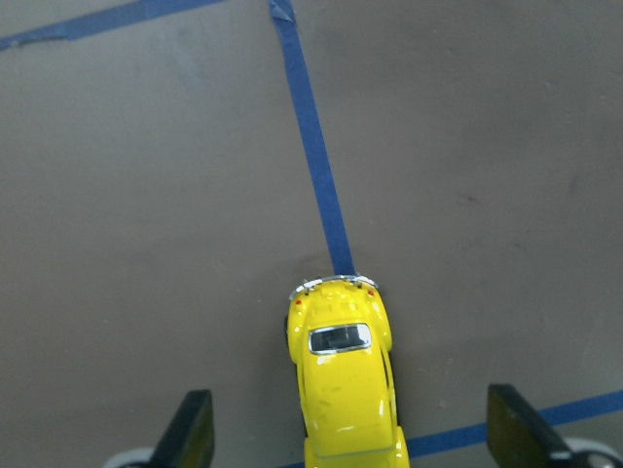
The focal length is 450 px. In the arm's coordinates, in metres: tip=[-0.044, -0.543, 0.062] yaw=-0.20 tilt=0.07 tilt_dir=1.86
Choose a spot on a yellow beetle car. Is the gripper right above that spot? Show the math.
Yellow beetle car: pixel (338, 333)
Going straight down, the gripper lands at: (345, 376)
Offset right in the image ≈ -0.002 m
Offset up in the image ≈ 0.017 m
Image right, in the arm's axes = (cos(yaw), sin(yaw)) = (cos(-0.20), sin(-0.20)) = (0.980, -0.199)
Image up, in the arm's axes = (-sin(yaw), cos(yaw)) = (0.199, 0.980)
Move = offset right · image right + offset up · image up = -0.002 · (0.980, -0.199) + 0.017 · (0.199, 0.980) = (0.001, 0.017) m
Target = tip + move = (-0.044, -0.543) + (0.001, 0.017) = (-0.043, -0.526) m
Distance to move = √(0.001² + 0.017²) = 0.017 m
Lined up (within 0.02 m)? 0.017 < 0.02, so yes
